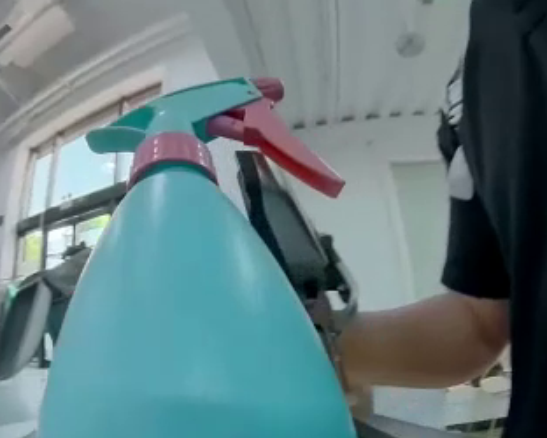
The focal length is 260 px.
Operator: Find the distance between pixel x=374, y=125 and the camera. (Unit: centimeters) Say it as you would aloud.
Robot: Two hundred seventy-nine centimetres.
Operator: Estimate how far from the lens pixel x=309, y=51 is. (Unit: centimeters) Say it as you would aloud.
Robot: One hundred ninety-three centimetres.
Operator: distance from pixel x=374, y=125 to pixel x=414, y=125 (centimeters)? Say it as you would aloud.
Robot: Forty-four centimetres.
